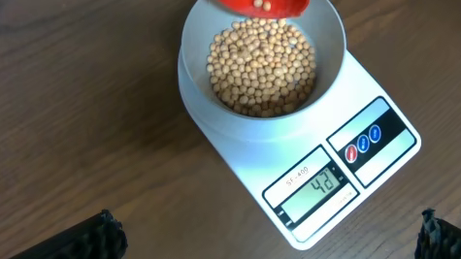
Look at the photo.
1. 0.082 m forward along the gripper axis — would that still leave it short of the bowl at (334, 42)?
Yep.
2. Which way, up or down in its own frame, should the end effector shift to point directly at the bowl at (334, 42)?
Up.
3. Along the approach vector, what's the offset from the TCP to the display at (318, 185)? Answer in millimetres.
Roughly 149 mm.
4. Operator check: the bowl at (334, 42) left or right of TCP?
Right.
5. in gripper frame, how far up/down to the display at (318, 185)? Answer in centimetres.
9.4 cm down.
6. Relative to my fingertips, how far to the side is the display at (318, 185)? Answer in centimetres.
3.9 cm right.
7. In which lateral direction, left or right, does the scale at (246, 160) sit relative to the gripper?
Left.
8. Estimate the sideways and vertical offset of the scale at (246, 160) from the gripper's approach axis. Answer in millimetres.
22 mm left / 73 mm down.
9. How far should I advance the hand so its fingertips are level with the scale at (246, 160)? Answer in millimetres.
Roughly 156 mm.
